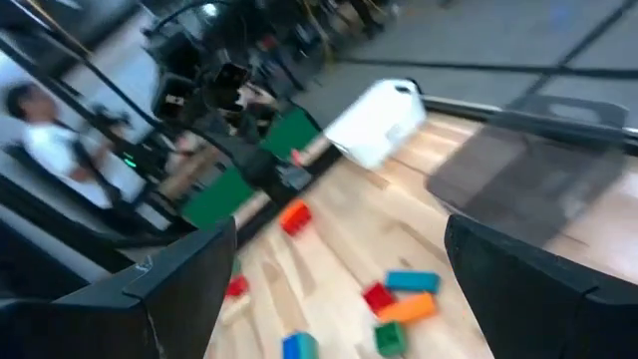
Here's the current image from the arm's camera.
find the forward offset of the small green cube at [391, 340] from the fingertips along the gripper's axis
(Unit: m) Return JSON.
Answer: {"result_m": 0.178}
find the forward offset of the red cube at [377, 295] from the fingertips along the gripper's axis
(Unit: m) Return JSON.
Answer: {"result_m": 0.234}
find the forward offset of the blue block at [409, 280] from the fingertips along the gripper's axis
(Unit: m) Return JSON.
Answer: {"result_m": 0.235}
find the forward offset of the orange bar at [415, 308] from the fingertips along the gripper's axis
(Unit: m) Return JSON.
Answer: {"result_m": 0.198}
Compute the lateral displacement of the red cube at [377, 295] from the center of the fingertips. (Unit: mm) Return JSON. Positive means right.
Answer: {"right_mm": 63}
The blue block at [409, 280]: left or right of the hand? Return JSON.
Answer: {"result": "right"}
